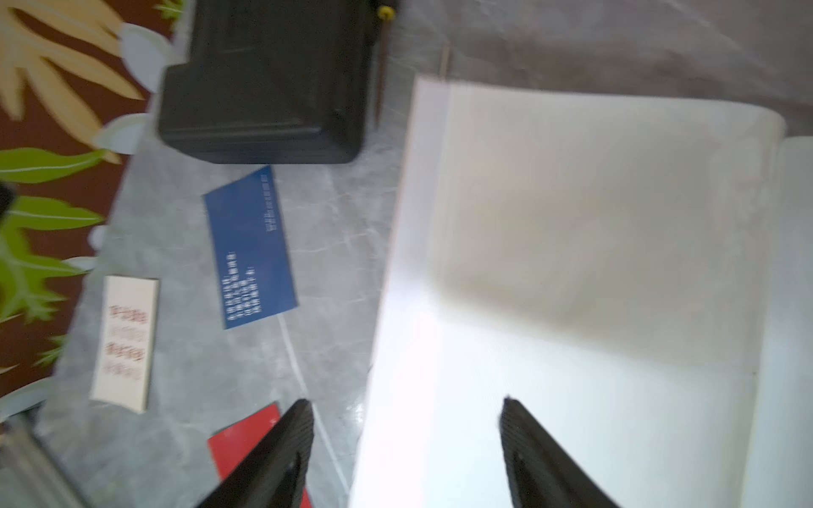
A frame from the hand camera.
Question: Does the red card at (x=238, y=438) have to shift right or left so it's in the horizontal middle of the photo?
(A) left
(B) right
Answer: (B) right

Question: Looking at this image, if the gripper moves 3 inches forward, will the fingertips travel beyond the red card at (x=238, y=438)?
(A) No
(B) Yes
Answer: (A) No

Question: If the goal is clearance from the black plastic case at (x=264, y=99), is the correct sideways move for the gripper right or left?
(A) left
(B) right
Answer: (B) right

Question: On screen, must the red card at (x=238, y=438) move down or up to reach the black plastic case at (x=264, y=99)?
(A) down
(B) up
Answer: (B) up

